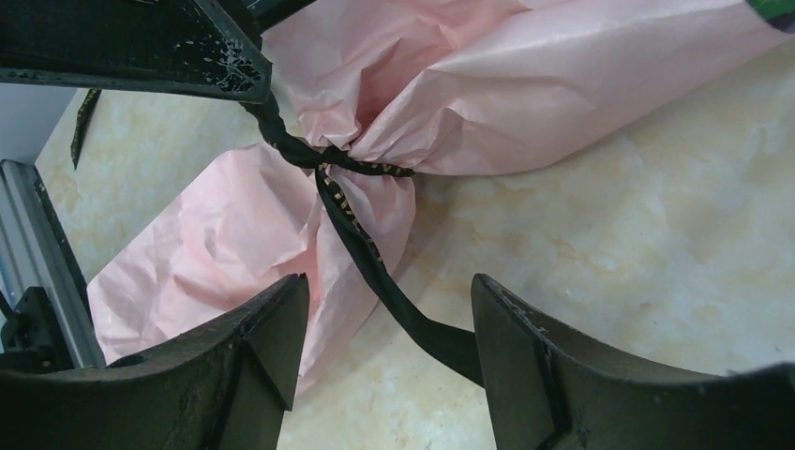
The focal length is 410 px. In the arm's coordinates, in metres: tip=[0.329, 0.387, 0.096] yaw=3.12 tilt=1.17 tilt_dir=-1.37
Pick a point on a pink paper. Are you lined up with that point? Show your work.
Pink paper: pixel (448, 86)
Spot straight below the gripper: (454, 298)
Offset right in the image ≈ 0.029 m
Offset up in the image ≈ 0.070 m
Image right, in the arm's axes = (cos(yaw), sin(yaw)) = (cos(3.12), sin(3.12)) = (-1.000, 0.022)
Image up, in the arm's axes = (-sin(yaw), cos(yaw)) = (-0.022, -1.000)
Move = offset right * image right + offset up * image up = 0.029 * (-1.000, 0.022) + 0.070 * (-0.022, -1.000) = (-0.031, -0.069) m
Goal = tip + move = (0.329, 0.387) + (-0.031, -0.069) = (0.298, 0.318) m
Distance to move = sqrt((-0.031)^2 + (-0.069)^2) = 0.076 m
Lined up (within 0.02 m)? 0.076 >= 0.02, so no
